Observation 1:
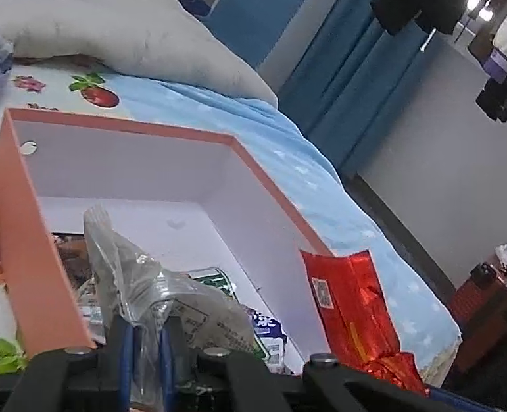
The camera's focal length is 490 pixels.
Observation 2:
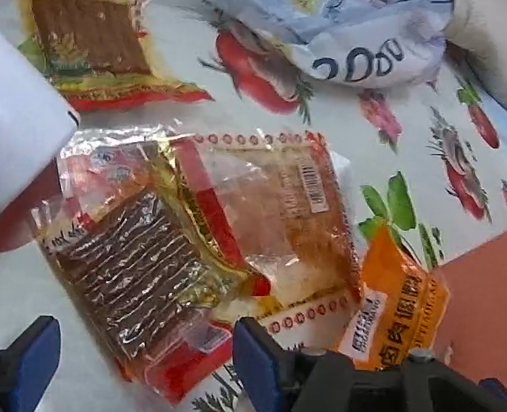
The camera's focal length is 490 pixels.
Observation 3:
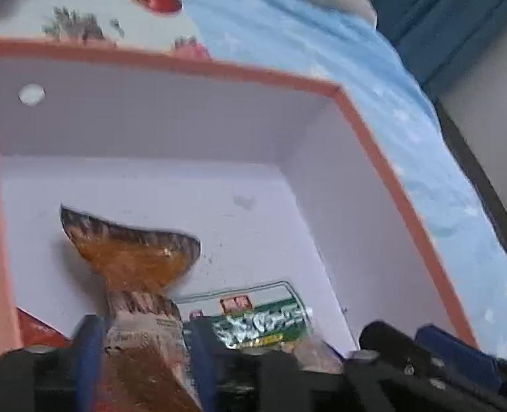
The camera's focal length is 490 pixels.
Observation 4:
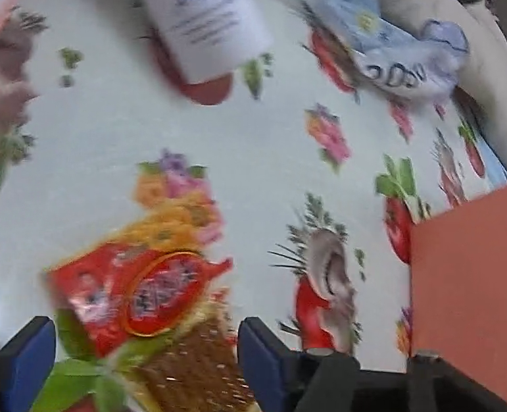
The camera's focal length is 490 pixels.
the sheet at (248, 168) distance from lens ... 0.3 metres
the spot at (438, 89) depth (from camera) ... 0.5 metres
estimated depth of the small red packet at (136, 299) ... 0.2 metres
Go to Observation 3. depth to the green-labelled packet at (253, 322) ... 0.4 metres
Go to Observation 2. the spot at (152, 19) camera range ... 0.3 metres
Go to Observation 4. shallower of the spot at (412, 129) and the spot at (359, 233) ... the spot at (359, 233)
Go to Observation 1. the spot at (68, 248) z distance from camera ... 0.5 metres
